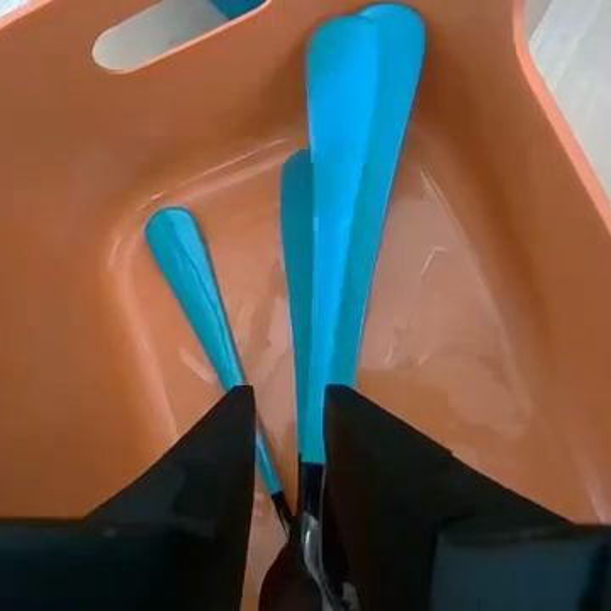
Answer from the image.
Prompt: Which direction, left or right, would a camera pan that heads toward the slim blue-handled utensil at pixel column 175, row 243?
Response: Left.

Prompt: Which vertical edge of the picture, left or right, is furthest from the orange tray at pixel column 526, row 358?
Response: Left.

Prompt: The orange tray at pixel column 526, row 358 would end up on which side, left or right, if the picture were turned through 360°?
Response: Right.

